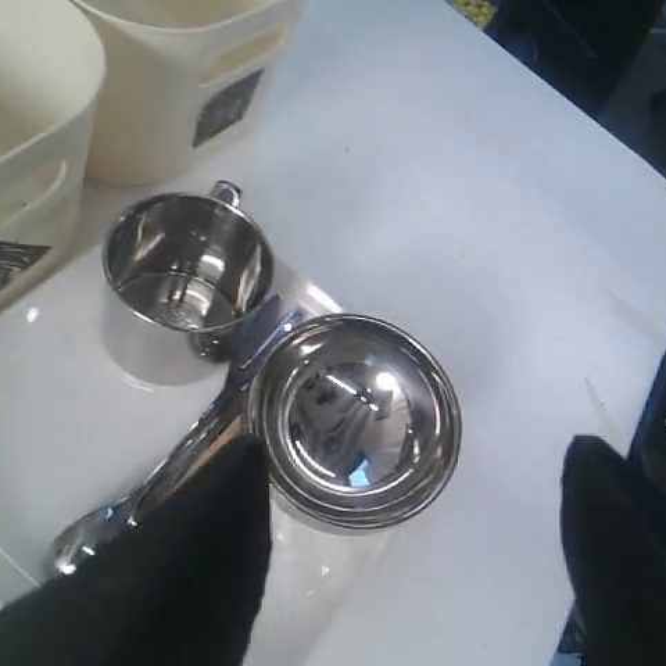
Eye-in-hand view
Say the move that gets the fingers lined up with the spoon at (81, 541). 6.3 in to the left, then 6.0 in down
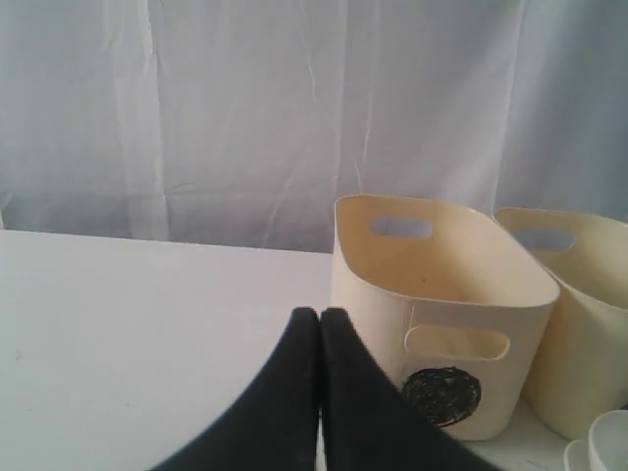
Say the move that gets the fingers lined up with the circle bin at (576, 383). 8.6 in to the right, then 8.1 in down
